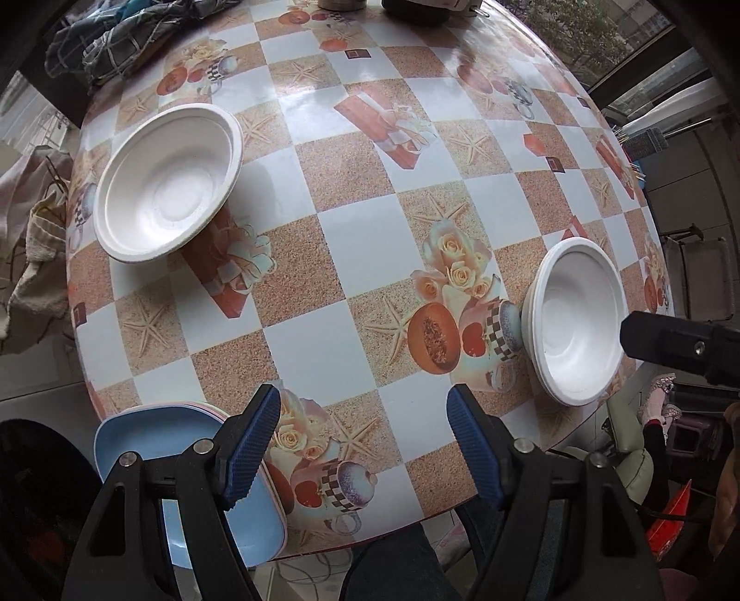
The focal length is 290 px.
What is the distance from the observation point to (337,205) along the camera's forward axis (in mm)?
195

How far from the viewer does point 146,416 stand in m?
0.14

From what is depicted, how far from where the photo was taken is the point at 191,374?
179 millimetres

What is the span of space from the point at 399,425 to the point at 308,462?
72 millimetres

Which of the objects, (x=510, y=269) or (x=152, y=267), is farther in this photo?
(x=510, y=269)

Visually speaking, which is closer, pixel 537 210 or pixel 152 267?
pixel 152 267

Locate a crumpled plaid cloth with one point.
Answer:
(120, 33)

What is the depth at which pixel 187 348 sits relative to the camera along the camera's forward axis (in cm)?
17.9

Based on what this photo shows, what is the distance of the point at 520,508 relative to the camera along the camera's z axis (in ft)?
0.16

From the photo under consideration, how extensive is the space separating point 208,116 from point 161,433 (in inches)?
9.26

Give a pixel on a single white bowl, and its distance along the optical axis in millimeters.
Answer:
(169,180), 180 millimeters

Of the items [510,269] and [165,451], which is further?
[510,269]

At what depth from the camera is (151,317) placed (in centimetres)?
17.6

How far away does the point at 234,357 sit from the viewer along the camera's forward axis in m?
0.18

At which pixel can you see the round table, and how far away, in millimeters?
[351, 241], 195 millimeters

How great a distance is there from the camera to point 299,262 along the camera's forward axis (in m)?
0.19

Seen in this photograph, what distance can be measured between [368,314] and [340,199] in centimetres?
8.6

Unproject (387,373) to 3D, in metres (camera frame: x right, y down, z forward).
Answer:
(0.017, 0.041, 0.194)

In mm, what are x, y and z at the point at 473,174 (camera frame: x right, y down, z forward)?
(95, -121, 211)

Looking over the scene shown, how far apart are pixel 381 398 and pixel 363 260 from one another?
0.10 m
